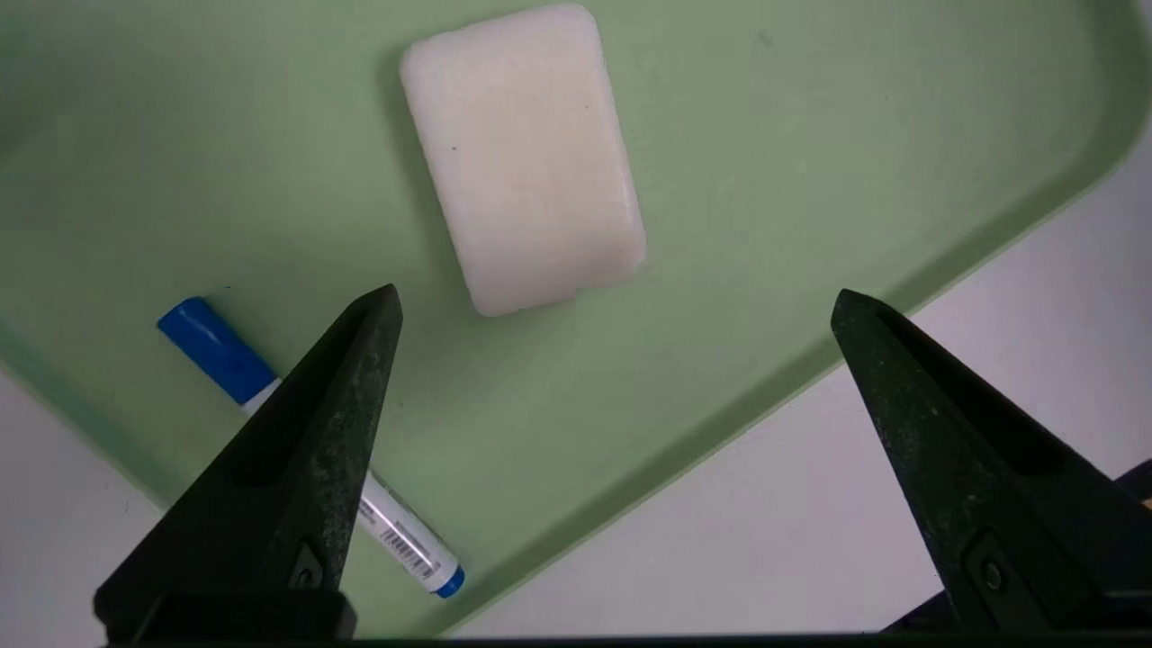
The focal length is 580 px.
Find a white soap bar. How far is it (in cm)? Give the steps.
Position in the image: (522, 157)
Opposite edges: (433, 183), (622, 135)
Apparent span = sqrt((622 - 433)**2 + (183 - 135)**2) = 195 px
Actual span ~ 6.0 cm
Depth = focal length * actual span / apparent span = 580 * 6.0 / 195 = 17.8 cm
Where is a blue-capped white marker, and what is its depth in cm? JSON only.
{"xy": [216, 352], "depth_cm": 19.5}
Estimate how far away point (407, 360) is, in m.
0.217
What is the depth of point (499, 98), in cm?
17.3
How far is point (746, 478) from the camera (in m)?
0.244
